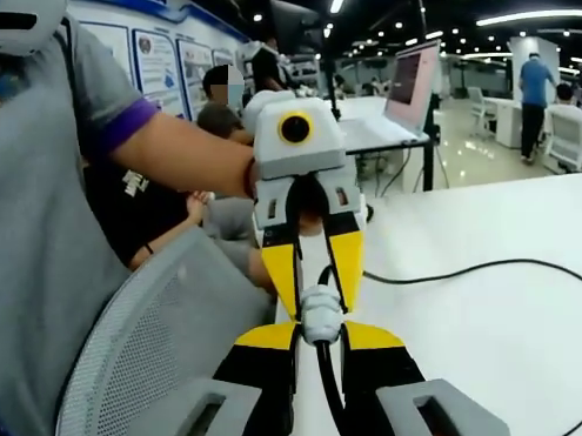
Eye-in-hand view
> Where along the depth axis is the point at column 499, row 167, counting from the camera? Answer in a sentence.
Looking through the camera, the point at column 499, row 167 is about 2231 millimeters away.
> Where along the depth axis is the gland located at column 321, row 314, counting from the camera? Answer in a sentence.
Looking through the camera, the gland located at column 321, row 314 is about 114 millimeters away.
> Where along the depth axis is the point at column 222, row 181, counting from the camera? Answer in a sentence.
Looking through the camera, the point at column 222, row 181 is about 311 millimeters away.
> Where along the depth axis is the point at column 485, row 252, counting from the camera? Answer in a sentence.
Looking through the camera, the point at column 485, row 252 is about 355 millimeters away.
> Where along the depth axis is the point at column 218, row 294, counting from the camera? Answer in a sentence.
Looking through the camera, the point at column 218, row 294 is about 308 millimeters away.
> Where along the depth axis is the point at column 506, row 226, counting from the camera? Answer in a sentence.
Looking through the camera, the point at column 506, row 226 is about 393 millimeters away.
